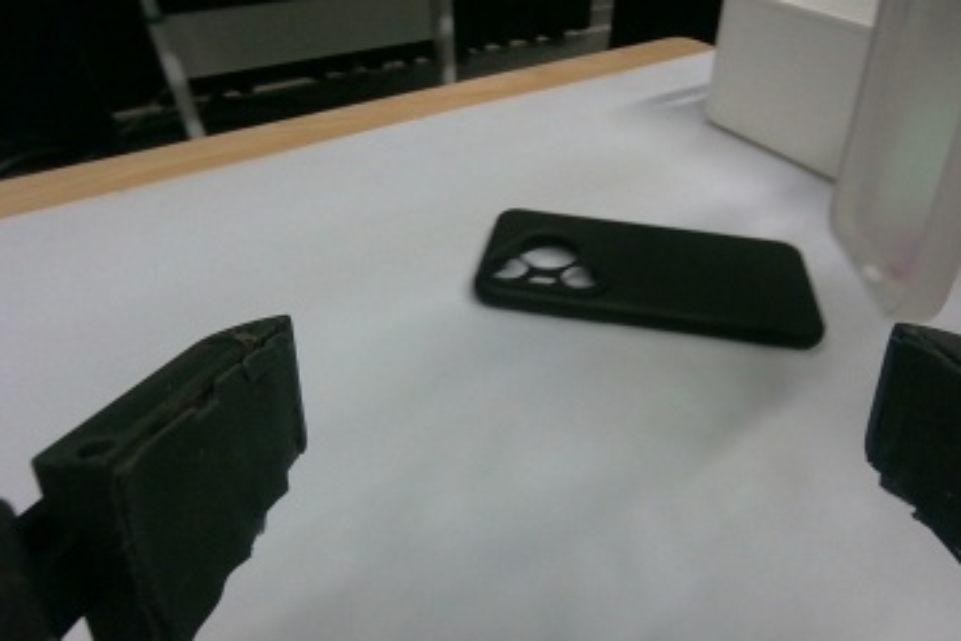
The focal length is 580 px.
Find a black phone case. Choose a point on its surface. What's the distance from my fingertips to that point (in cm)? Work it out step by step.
Where the fingertips would meet: at (580, 359), depth ≈ 11.4 cm
Black phone case: at (652, 276), depth ≈ 28.3 cm
Ahead = object depth - fingertip depth = 28.3 - 11.4 = 16.9 cm
Right of the fingertips ≈ 5.0 cm
Down from the fingertips ≈ -2.9 cm
Straight-line distance = sqrt(ahead^2 + right^2 + down^2) = sqrt(16.9^2 + 5.0^2 + (-2.9)^2) = 17.9 cm
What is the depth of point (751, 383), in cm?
24.7
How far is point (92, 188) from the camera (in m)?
0.380
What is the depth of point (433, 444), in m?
0.217
